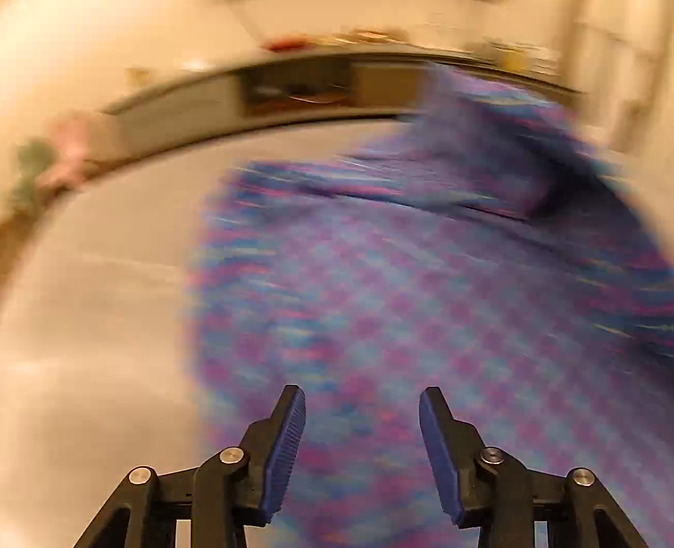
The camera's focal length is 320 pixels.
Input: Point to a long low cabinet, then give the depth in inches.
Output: x=312, y=87, 51.6 in
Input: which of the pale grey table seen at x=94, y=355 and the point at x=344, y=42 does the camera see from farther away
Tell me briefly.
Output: Looks like the point at x=344, y=42.
